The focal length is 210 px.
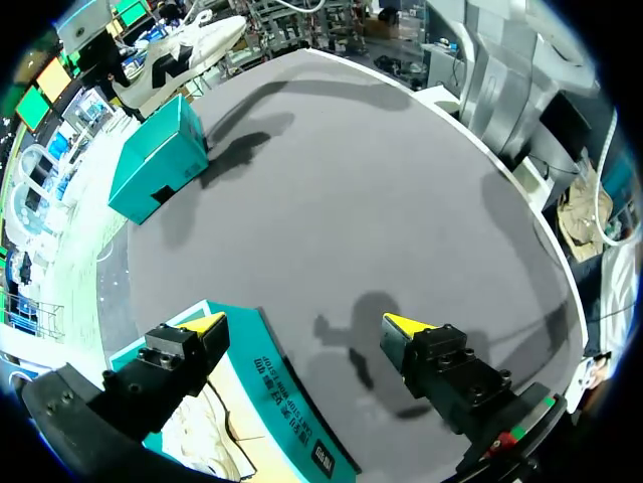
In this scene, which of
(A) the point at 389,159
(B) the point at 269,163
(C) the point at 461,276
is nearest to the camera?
(C) the point at 461,276

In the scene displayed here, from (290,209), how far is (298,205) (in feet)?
0.055

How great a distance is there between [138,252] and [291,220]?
0.467 meters

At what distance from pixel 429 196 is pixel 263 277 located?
0.338 meters

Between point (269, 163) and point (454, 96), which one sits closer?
point (269, 163)

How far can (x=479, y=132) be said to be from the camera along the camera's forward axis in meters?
0.544

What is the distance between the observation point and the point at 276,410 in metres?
0.188

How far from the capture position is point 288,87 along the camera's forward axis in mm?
589

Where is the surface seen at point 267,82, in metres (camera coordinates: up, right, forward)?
(0.616, -0.183, 0.643)

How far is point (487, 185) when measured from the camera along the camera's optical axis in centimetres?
33.9

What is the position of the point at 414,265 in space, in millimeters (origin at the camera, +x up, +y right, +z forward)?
(-39, 161, 318)

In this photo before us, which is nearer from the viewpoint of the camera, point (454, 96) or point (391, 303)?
point (391, 303)

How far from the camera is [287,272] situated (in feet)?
1.160

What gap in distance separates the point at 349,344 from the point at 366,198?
0.252 meters

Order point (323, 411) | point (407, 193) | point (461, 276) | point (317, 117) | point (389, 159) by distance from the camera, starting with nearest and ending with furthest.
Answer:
point (323, 411) < point (461, 276) < point (407, 193) < point (389, 159) < point (317, 117)

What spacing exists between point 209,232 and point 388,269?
35.9 cm

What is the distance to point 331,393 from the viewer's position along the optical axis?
0.879ft

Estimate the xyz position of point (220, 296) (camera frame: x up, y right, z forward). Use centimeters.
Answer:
(-10.2, -17.5, 35.9)

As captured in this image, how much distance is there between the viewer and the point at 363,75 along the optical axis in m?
0.558

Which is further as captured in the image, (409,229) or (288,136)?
(288,136)

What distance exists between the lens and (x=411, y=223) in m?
0.344

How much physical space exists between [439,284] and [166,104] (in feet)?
3.147

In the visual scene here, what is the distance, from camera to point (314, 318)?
1.043ft
